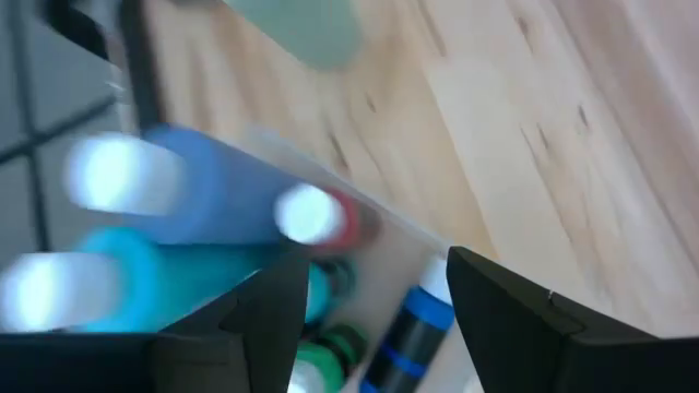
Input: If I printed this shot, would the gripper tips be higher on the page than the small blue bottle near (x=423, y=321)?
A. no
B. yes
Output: B
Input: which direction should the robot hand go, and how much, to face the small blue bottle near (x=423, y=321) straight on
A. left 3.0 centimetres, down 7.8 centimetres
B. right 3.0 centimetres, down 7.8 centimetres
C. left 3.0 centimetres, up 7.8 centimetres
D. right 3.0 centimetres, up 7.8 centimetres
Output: B
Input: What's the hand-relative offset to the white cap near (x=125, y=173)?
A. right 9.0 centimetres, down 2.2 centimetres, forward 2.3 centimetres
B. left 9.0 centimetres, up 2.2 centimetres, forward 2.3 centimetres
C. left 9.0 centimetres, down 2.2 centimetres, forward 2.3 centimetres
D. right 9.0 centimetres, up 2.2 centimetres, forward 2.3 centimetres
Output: B
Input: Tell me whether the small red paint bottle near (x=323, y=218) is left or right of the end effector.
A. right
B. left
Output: B
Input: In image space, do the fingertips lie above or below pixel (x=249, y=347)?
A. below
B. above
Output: B
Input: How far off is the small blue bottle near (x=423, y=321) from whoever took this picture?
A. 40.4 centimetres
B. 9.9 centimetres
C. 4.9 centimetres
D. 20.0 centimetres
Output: D
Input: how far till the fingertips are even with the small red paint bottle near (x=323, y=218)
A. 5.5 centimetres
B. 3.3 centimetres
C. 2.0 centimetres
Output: A
